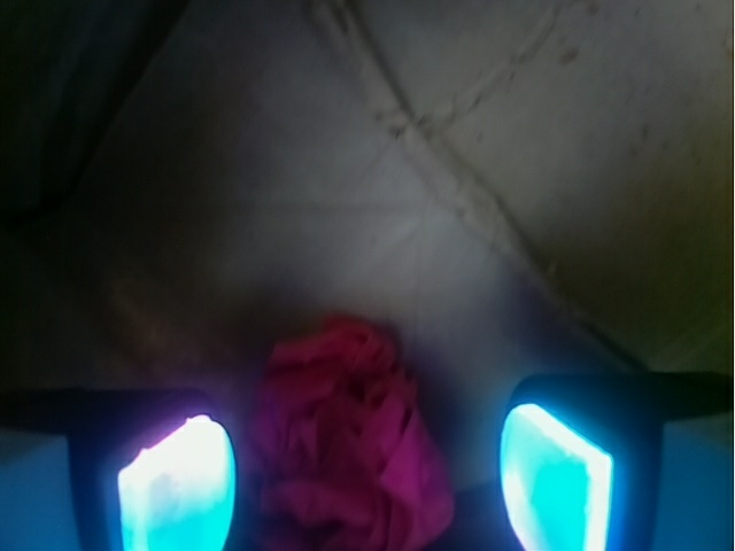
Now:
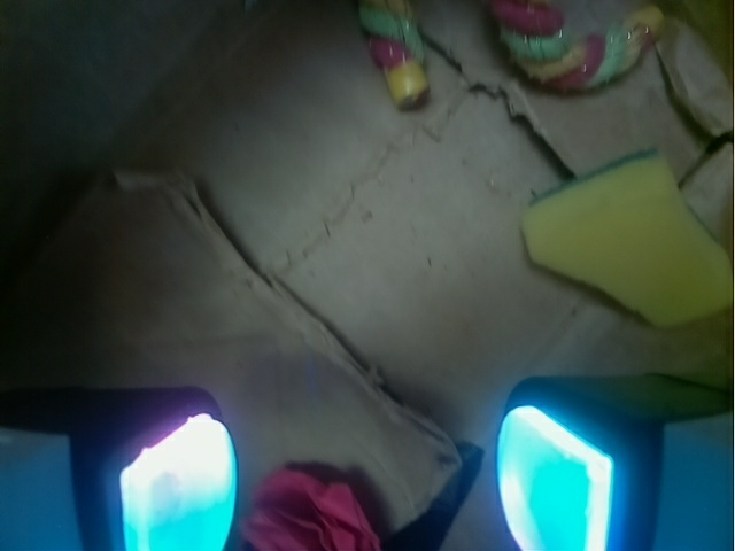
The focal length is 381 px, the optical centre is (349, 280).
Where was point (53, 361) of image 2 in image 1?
[156, 214]
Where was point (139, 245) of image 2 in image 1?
[265, 68]
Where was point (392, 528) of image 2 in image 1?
hidden
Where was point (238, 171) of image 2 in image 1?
out of view
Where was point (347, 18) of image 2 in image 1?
out of view
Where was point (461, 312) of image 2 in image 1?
[673, 208]
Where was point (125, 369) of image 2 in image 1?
[238, 230]
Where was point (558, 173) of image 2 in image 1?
out of view
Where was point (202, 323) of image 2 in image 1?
[334, 182]
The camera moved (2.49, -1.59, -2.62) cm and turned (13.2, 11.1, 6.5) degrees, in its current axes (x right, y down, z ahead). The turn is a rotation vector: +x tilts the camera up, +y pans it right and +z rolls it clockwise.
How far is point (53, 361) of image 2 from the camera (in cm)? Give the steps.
Match in image 1: (156, 214)
Lens distortion: too large to triangulate
Depth by eye ≈ 12.5 cm
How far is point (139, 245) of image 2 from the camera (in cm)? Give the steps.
Match in image 1: (265, 68)
Lens distortion: small
With the camera's turn undone = (265, 68) rotated by (-13.2, -11.1, -6.5) degrees = (176, 176)
Shift in y = 176 − 245 = -69 px
Pixels from centre = 176 − 280 = -104 px
Depth = (focal length × move down − pixels from centre × move ahead) / shift = (381 × (-1.59) − (-104) × (-2.62)) / (-69) = (-605.79 − 272.48) / (-69) = -878.27 / (-69) = 12.7 cm
